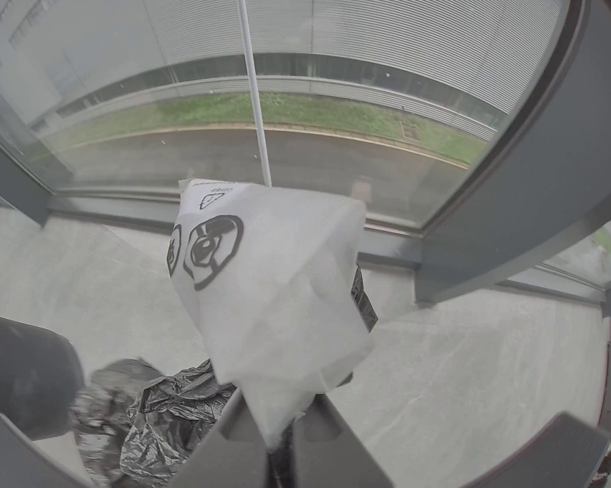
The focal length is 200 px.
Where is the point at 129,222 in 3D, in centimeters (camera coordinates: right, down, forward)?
(-52.5, -7.2, 48.6)

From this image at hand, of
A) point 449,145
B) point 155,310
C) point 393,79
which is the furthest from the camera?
point 155,310

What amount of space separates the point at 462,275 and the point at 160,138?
629mm

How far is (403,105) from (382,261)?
0.328m

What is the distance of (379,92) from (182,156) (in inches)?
15.20

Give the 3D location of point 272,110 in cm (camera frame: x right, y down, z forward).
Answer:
(-4.5, -20.5, 28.3)

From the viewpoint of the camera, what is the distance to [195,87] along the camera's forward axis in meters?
0.244

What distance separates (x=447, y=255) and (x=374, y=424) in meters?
0.380

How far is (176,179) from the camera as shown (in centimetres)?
44.3

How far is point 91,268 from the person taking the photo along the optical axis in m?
0.427

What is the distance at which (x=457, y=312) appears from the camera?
1.504 feet

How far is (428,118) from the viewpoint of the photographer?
25.5 cm

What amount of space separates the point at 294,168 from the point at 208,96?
19.8 centimetres

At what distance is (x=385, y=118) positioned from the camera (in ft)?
0.895

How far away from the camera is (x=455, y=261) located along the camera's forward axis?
347mm

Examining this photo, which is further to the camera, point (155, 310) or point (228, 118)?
point (155, 310)

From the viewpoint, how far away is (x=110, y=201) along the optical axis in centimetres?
47.5

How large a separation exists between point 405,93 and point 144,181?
0.611m

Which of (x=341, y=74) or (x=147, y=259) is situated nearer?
(x=341, y=74)

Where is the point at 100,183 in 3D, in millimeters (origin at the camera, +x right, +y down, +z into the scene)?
(-660, -211, 463)

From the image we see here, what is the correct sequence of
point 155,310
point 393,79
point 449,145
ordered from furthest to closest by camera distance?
1. point 155,310
2. point 449,145
3. point 393,79

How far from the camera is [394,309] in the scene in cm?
45.3

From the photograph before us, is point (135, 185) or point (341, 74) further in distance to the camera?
point (135, 185)
